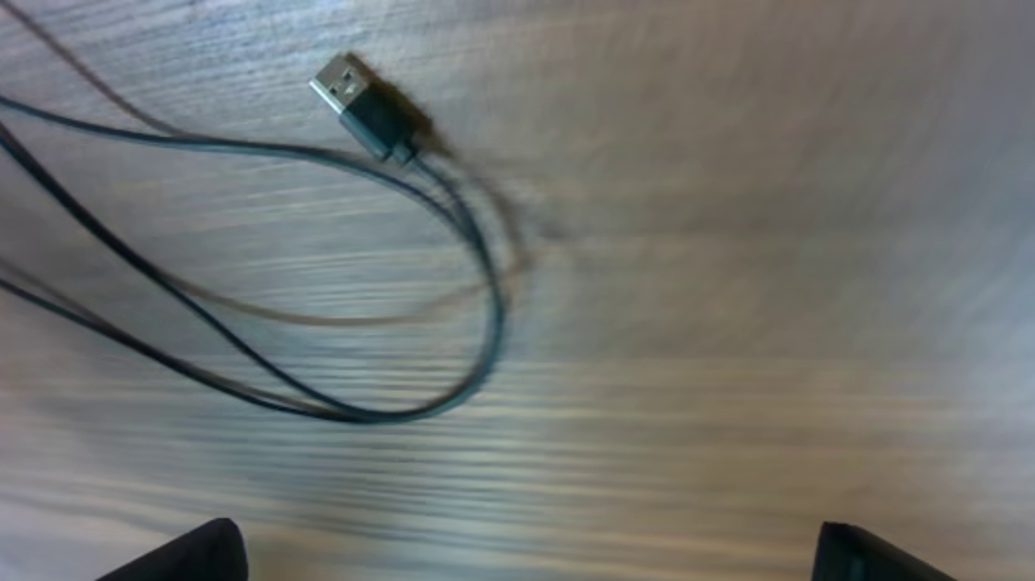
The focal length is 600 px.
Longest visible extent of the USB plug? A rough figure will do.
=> 36 mm.
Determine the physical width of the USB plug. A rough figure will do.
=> 17 mm.
